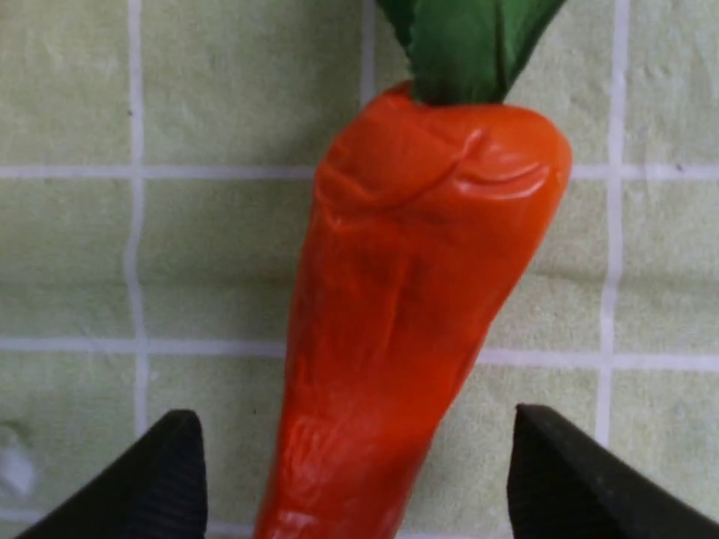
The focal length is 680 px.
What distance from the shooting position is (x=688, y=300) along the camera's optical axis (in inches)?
5.27

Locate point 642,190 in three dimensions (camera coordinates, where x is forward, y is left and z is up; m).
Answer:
(0.133, -0.054, 0.015)

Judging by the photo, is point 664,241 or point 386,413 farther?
point 664,241

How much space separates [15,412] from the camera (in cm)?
14.6

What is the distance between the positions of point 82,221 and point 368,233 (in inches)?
2.79

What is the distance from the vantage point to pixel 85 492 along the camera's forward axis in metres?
0.09

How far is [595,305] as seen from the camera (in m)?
0.14

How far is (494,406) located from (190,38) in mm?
96

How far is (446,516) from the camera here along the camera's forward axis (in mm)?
142

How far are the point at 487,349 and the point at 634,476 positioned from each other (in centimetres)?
5.0

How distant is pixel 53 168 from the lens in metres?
0.14

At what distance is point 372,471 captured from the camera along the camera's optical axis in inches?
4.50

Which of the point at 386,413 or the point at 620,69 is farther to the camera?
the point at 620,69

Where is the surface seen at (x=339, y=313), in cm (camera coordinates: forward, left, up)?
(10.8, 0.3, -0.7)

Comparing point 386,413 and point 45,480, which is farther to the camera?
point 45,480

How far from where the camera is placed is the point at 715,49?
0.426 ft

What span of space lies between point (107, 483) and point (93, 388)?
0.202ft

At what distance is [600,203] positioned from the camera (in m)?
0.13

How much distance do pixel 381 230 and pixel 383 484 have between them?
4.5 centimetres

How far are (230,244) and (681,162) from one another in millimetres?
89

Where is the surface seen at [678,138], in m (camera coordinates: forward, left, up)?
(0.131, -0.060, 0.025)
